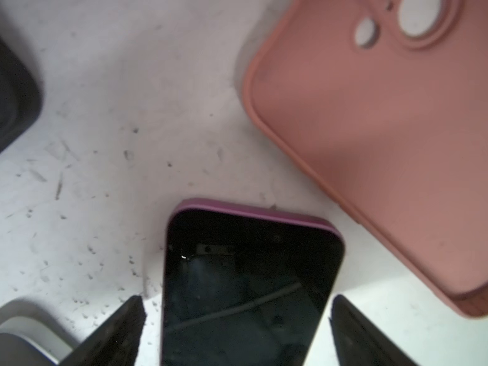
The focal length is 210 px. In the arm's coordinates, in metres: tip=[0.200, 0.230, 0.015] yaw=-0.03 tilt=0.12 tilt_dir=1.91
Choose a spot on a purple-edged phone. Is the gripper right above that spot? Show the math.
Purple-edged phone: at (250, 293)
Where the gripper would land: (235, 304)
Gap right in the picture ~ 0.007 m
Gap up in the picture ~ 0.006 m
Picture right, in the arm's axes = (cos(yaw), sin(yaw)) = (cos(-0.03), sin(-0.03)) = (1.000, -0.030)
Picture up, in the arm's axes = (-sin(yaw), cos(yaw)) = (0.030, 1.000)
Move = gap right * picture right + gap up * picture up = 0.007 * (1.000, -0.030) + 0.006 * (0.030, 1.000) = (0.007, 0.006) m
Goal = tip + move = (0.200, 0.230) + (0.007, 0.006) = (0.207, 0.236) m
Length of the move = sqrt(0.007**2 + 0.006**2) = 0.009 m
Lined up (within 0.02 m)? 0.009 < 0.02, so yes
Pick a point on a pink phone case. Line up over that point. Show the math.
Pink phone case: at (393, 146)
Where the gripper would land: (235, 304)
Gap right in the picture ~ 0.060 m
Gap up in the picture ~ 0.065 m
Picture right, in the arm's axes = (cos(yaw), sin(yaw)) = (cos(-0.03), sin(-0.03)) = (1.000, -0.030)
Picture up, in the arm's axes = (-sin(yaw), cos(yaw)) = (0.030, 1.000)
Move = gap right * picture right + gap up * picture up = 0.060 * (1.000, -0.030) + 0.065 * (0.030, 1.000) = (0.062, 0.063) m
Goal = tip + move = (0.200, 0.230) + (0.062, 0.063) = (0.262, 0.293) m
Length of the move = sqrt(0.062**2 + 0.063**2) = 0.088 m
Lined up to begin with (within 0.02 m)? 0.088 >= 0.02, so no
